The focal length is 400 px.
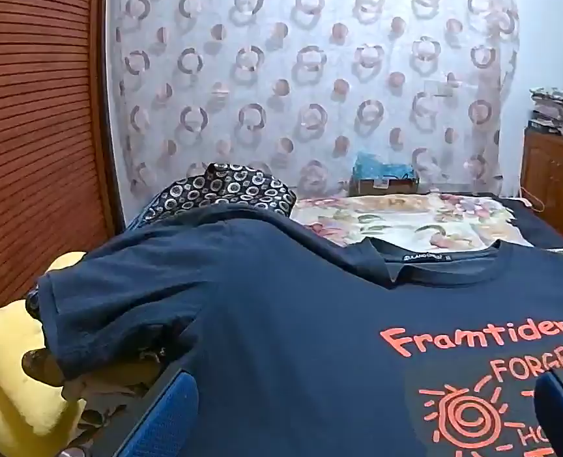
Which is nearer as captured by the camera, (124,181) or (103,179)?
(103,179)

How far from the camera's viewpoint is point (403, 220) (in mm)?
1312

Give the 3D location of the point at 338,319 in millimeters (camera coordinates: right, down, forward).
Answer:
(49, 80, 346)

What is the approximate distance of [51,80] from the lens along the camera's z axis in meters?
0.920

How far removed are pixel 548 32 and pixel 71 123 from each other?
2419 mm

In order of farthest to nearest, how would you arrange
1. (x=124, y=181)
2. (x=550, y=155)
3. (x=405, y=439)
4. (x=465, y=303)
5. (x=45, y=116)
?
(x=124, y=181)
(x=550, y=155)
(x=45, y=116)
(x=465, y=303)
(x=405, y=439)

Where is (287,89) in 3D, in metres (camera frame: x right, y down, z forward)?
(0.008, -0.731, 2.046)

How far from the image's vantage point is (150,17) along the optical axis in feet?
6.287

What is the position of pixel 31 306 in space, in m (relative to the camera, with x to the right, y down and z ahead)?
(-0.217, 0.059, 0.291)

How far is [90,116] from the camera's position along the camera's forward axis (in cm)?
116.6

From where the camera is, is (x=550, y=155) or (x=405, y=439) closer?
(x=405, y=439)

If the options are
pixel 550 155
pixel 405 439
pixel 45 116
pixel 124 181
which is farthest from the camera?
pixel 124 181

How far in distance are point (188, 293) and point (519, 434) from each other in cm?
25.5

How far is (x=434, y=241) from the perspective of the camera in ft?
3.815

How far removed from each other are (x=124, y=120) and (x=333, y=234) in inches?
60.24

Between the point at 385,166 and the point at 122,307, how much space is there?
1.965m

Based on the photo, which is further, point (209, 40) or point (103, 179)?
point (209, 40)

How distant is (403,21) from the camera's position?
6.140 feet

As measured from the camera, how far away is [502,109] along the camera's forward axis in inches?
78.18

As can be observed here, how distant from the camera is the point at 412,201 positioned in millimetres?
1457

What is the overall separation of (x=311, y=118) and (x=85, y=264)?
1.904 meters

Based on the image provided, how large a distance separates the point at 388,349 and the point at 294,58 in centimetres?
194.1

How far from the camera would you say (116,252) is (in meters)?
0.350
